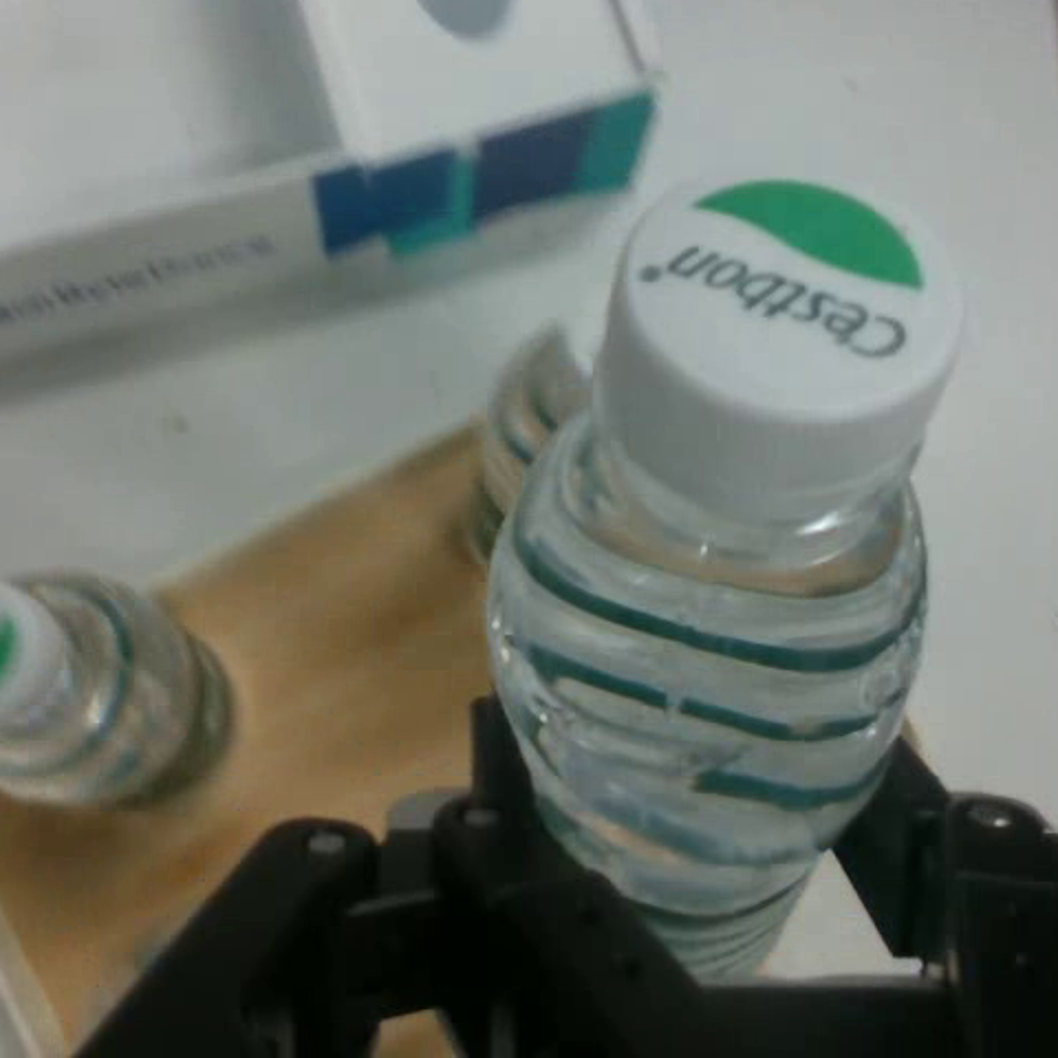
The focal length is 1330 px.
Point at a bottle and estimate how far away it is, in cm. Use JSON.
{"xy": [58, 682], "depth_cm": 30.5}
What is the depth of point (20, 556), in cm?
47.4
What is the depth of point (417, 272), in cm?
50.0
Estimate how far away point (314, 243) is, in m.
0.47
